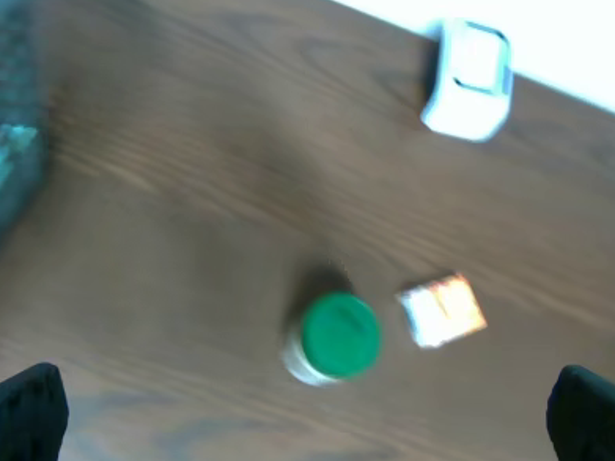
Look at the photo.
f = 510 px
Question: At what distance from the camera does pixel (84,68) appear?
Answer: 53.7 centimetres

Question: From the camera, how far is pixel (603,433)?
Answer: 8.0 centimetres

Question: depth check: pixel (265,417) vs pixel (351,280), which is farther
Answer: pixel (351,280)

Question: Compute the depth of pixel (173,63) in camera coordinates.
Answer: 57.2 centimetres

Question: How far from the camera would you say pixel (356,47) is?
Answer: 65.9 centimetres

